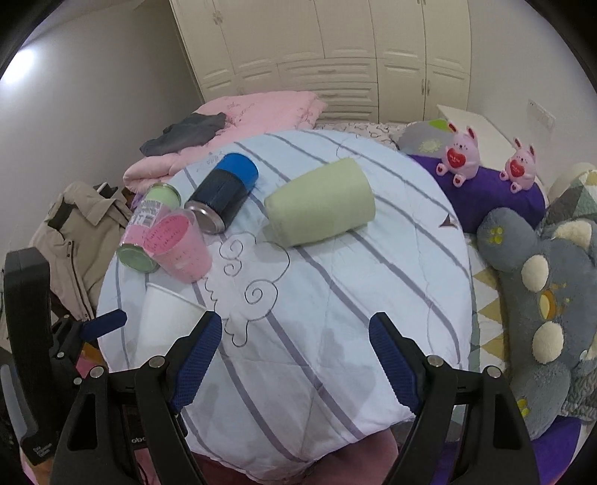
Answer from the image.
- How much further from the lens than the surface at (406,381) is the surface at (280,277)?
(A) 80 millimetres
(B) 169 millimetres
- (B) 169 millimetres
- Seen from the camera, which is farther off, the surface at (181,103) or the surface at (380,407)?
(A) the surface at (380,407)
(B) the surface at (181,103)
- (B) the surface at (181,103)
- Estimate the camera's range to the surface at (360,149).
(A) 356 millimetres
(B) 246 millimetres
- (A) 356 millimetres
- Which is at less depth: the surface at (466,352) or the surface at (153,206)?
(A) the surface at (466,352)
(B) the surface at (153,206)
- (A) the surface at (466,352)
